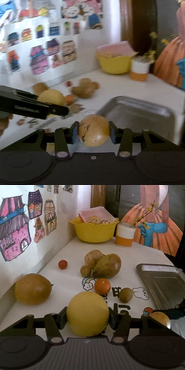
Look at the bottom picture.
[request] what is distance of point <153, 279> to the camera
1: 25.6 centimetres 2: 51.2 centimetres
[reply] 1
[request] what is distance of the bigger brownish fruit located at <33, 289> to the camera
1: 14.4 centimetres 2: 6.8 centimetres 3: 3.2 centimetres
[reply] 1
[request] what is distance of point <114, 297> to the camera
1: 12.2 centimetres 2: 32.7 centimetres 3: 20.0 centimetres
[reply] 3
